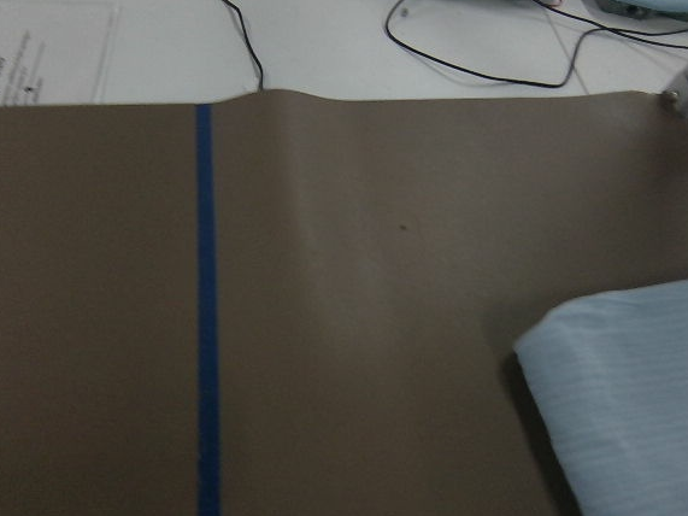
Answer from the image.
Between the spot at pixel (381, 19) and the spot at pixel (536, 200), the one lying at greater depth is the spot at pixel (381, 19).
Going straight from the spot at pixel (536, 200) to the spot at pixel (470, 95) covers 24.5 cm.
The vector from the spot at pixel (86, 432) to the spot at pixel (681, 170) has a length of 43.4 cm.
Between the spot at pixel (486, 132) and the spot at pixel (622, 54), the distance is 36.9 cm.
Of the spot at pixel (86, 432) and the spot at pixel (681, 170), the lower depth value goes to the spot at pixel (86, 432).
